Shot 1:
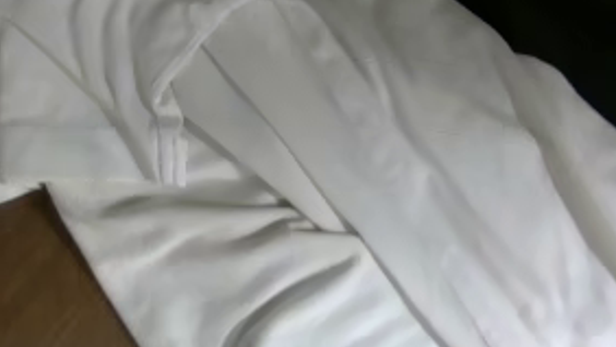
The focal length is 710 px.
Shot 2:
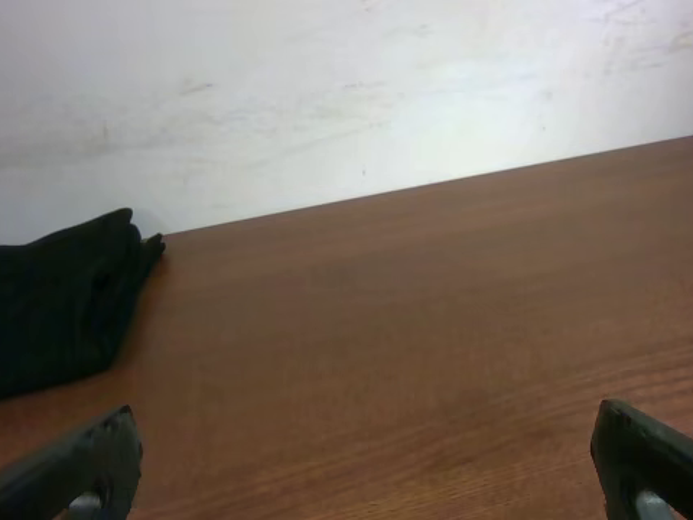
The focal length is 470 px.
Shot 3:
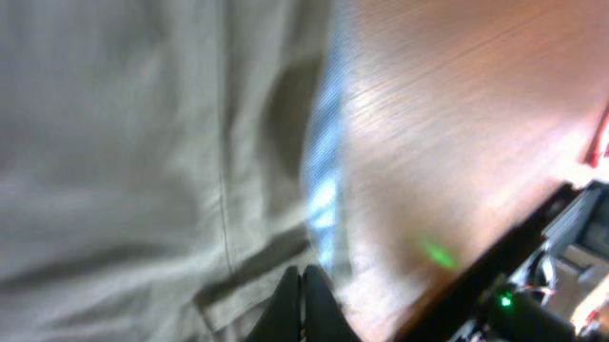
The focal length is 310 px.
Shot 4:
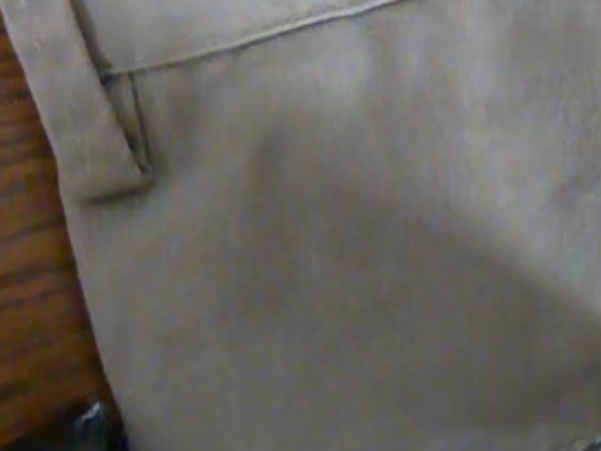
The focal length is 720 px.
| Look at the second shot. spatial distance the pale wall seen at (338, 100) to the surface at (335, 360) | 13 inches |
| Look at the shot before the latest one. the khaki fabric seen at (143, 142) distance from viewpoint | 4 inches |
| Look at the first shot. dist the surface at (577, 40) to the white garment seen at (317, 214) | 5 inches |
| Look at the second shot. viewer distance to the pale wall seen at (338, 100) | 23 inches |
